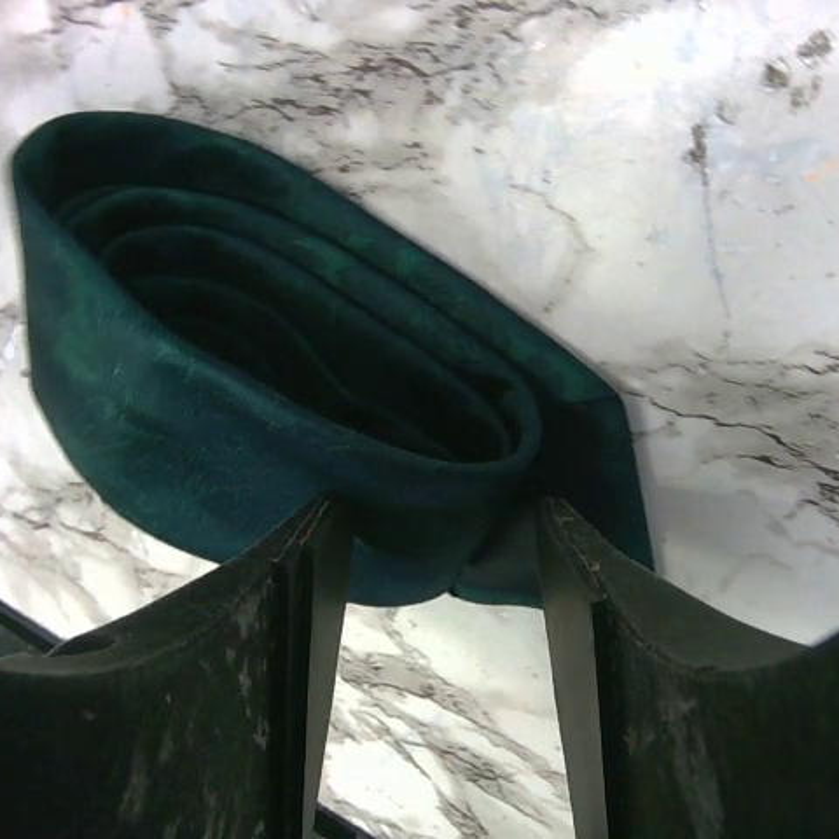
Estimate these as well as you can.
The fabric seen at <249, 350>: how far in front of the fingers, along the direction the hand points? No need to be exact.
4 centimeters.
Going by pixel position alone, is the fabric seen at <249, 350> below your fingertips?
No.
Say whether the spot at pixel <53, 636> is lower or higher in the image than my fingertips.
The spot at pixel <53, 636> is lower in the image.
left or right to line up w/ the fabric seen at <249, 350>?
Left, that's it.
